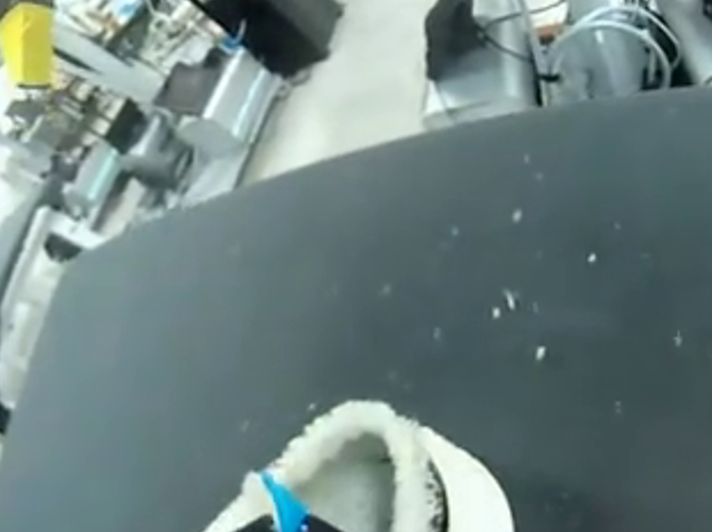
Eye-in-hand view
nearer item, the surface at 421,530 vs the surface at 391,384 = surface at 421,530
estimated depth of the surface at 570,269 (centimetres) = 16.9
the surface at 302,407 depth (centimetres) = 21.0
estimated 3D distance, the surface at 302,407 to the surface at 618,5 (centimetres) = 91.4
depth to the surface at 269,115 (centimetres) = 202.4
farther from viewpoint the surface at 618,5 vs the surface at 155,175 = surface at 155,175
